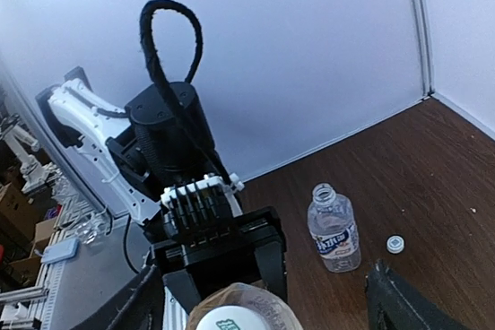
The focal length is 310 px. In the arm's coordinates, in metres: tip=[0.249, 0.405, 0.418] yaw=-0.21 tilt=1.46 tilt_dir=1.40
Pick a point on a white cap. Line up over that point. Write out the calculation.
White cap: at (223, 321)
Spot straight below the gripper: below the picture
Offset right in the picture ≈ -0.022 m
Offset up in the picture ≈ -0.005 m (measured in the arm's xy plane; from this camera angle, the point appears above the landing spot)
Picture right, in the arm's axes = (cos(yaw), sin(yaw)) = (cos(-0.21), sin(-0.21)) = (0.978, -0.208)
Picture up, in the arm's axes = (-sin(yaw), cos(yaw)) = (0.208, 0.978)
Move = offset right · picture right + offset up · picture up = -0.022 · (0.978, -0.208) + (-0.005) · (0.208, 0.978) = (-0.023, 0.000) m
Target = tip + move = (0.249, 0.405) + (-0.023, 0.000) = (0.226, 0.405) m
Distance to move = √((-0.023)² + 0.000²) = 0.023 m
Lined up already (within 0.02 m)? 0.023 ≥ 0.02, so no
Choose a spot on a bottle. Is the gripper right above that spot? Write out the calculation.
Bottle: at (333, 229)
Spot straight below the gripper: below the picture
Offset right in the picture ≈ 0.017 m
Offset up in the picture ≈ 0.214 m
Picture right, in the arm's axes = (cos(yaw), sin(yaw)) = (cos(-0.21), sin(-0.21)) = (0.978, -0.208)
Picture up, in the arm's axes = (-sin(yaw), cos(yaw)) = (0.208, 0.978)
Move = offset right · picture right + offset up · picture up = 0.017 · (0.978, -0.208) + 0.214 · (0.208, 0.978) = (0.061, 0.206) m
Target = tip + move = (0.249, 0.405) + (0.061, 0.206) = (0.310, 0.611) m
Distance to move = √(0.061² + 0.206²) = 0.215 m
Lined up (within 0.02 m)? 0.215 ≥ 0.02, so no
